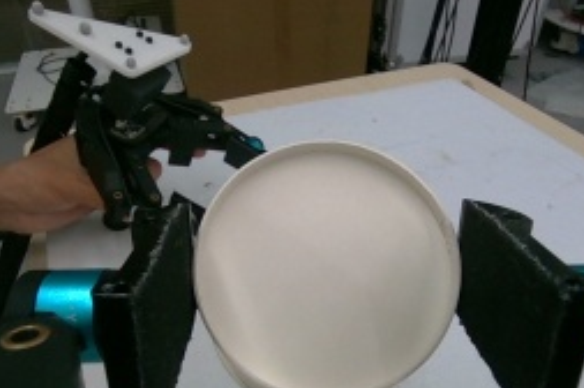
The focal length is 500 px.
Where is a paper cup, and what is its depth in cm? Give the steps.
Pixel: (328, 252)
Endpoints: (206, 325), (444, 219)
Span in the image = sqrt((444 - 206)^2 + (325 - 219)^2) = 261 px
True span: about 5.4 cm
Distance from the camera = focal length * true span / span in the image = 500 * 5.4 / 261 = 10.3 cm
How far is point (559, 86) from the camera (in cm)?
230.1
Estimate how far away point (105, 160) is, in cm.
31.6
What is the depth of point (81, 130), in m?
0.33
